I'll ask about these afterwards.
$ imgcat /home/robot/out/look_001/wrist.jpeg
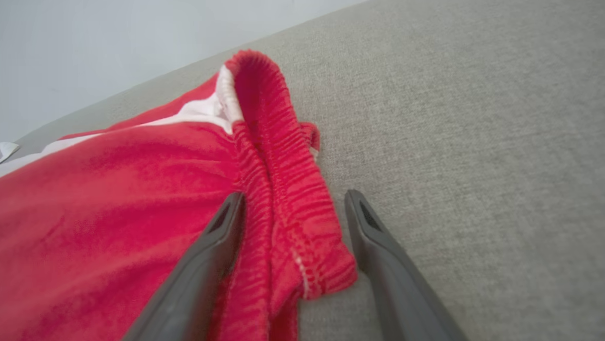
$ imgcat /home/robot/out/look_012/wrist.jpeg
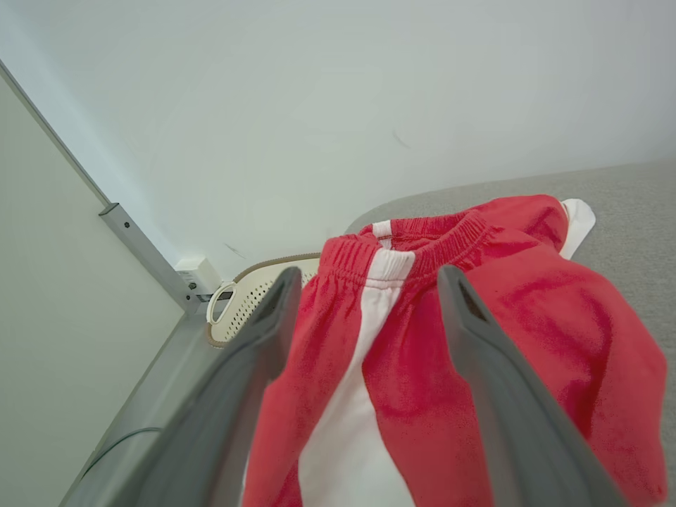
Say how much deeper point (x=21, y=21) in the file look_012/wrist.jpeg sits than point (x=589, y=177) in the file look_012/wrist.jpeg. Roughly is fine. 25 cm
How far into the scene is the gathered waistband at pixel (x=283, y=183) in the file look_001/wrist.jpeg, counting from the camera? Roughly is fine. 10 cm
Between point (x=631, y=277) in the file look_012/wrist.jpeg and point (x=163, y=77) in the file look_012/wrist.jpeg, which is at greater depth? point (x=163, y=77) in the file look_012/wrist.jpeg
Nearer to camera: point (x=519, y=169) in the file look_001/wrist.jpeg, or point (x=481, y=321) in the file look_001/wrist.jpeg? point (x=481, y=321) in the file look_001/wrist.jpeg
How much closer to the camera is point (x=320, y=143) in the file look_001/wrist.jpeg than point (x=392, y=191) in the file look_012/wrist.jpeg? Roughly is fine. 46 cm
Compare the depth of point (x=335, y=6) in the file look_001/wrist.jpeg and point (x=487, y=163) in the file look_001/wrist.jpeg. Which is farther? point (x=335, y=6) in the file look_001/wrist.jpeg
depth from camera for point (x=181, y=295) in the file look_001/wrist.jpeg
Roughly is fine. 6 cm
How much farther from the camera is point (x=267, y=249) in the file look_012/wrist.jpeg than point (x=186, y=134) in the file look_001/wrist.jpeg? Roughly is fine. 61 cm
